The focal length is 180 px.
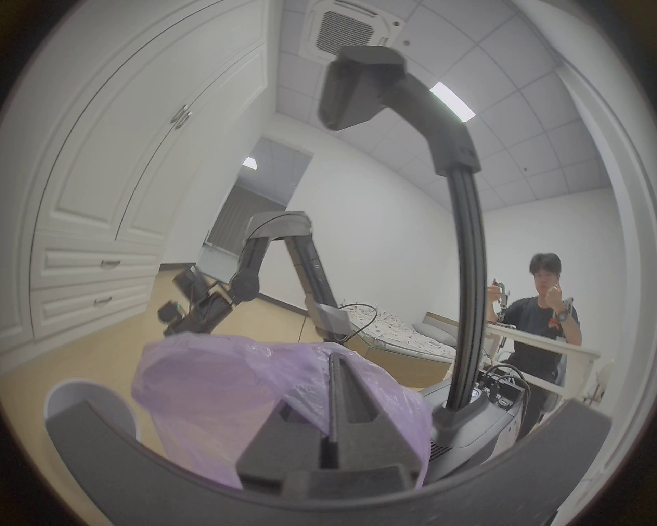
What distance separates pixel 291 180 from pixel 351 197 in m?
2.78

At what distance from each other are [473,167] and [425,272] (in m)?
3.35

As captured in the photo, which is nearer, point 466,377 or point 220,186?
point 466,377

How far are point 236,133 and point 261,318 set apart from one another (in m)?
2.25

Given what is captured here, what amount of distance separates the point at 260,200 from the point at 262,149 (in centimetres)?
167.4

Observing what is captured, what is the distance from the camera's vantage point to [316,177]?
2.58 meters

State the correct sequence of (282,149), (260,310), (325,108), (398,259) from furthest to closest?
(282,149) → (398,259) → (260,310) → (325,108)

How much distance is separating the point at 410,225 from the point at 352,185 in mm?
1250

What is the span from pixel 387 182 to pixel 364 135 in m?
0.88

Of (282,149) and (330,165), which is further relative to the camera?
(282,149)

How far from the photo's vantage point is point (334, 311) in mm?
445

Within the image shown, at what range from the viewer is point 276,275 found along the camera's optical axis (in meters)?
2.48

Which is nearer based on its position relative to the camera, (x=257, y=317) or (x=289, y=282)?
(x=257, y=317)

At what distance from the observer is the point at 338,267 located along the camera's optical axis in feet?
8.83

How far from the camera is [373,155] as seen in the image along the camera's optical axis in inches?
105.98

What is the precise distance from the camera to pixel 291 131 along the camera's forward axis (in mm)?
2456

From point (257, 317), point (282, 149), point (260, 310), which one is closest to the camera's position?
point (257, 317)

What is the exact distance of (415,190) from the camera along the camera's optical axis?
2988 millimetres

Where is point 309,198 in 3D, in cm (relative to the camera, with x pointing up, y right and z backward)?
(98.6, -28.6, -256.3)

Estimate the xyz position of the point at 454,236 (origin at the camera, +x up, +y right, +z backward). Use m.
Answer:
(0.568, 2.619, -3.185)

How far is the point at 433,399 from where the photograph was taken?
0.23m

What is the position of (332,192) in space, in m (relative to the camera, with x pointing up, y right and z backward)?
(1.108, 0.066, -2.634)

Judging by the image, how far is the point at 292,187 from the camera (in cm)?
501.4
